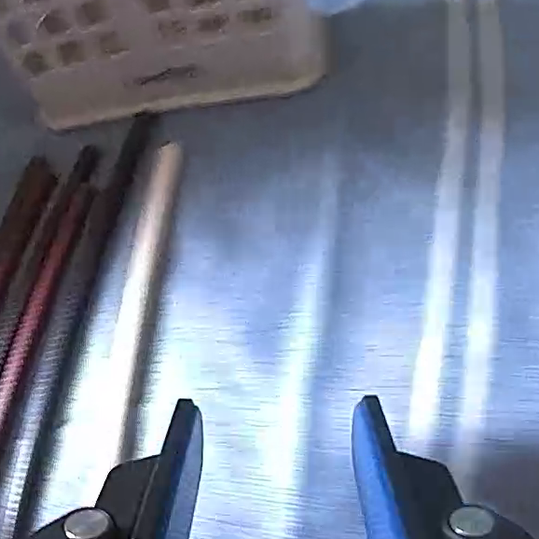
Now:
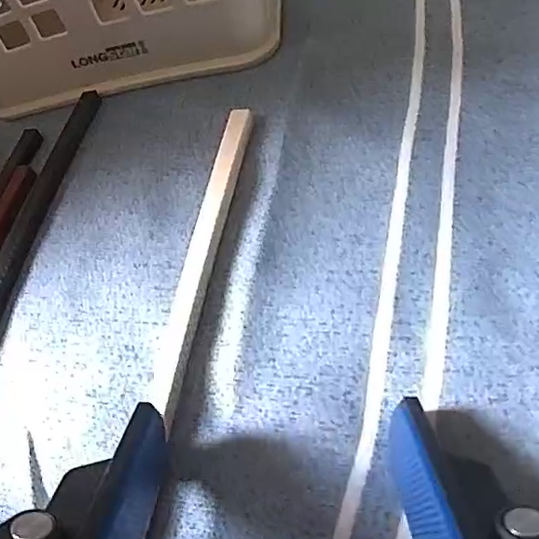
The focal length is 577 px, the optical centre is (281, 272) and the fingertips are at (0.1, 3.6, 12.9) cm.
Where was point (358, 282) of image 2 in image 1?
[408, 310]
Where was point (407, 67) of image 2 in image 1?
[445, 104]
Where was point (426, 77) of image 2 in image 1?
[468, 118]
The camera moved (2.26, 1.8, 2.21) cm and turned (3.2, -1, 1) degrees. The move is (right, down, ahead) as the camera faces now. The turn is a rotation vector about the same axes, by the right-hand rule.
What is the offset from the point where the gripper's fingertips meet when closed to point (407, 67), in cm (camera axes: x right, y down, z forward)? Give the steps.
In image 1: (445, 104)
Lens distortion: significant, but it mostly cancels in the depth
With the camera's turn undone = (445, 104) rotated by (-3.2, 1, -1) degrees = (451, 135)
Shift in y = 135 - 67 = 68 px
Pixels from centre = 135 - 272 = -137 px
Depth = (focal length * move down - pixels from centre * move ahead) / shift = (577 * 1.8 - (-137) * 2.21) / 68 = (1038.6 - (-302.77)) / 68 = 1341.37 / 68 = 19.7 cm
Right of the camera ≈ 4.6 cm
Down from the camera ≈ -7.4 cm
Offset = (right, down, depth) - fingertips = (4.6, -7.4, 19.7) - (0.1, 3.6, 12.9) = (4.5, -11.0, 6.8) cm
Would the fingertips close on that exact spot? no
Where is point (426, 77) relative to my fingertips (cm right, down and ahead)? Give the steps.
In image 1: (468, 118)
Lens distortion: significant, but it mostly cancels in the depth
With the camera's turn undone = (468, 118) rotated by (-3.2, 1, -1) degrees = (474, 148)
Shift in y = 148 - 77 = 71 px
Pixels from centre = 148 - 272 = -124 px
Depth = (focal length * move down - pixels from centre * move ahead) / shift = (577 * 1.8 - (-124) * 2.21) / 71 = (1038.6 - (-274.04)) / 71 = 1312.64 / 71 = 18.5 cm
Right of the camera ≈ 5.0 cm
Down from the camera ≈ -6.6 cm
Offset = (right, down, depth) - fingertips = (5.0, -6.6, 18.5) - (0.1, 3.6, 12.9) = (4.9, -10.2, 5.6) cm
Would the fingertips close on that exact spot? no
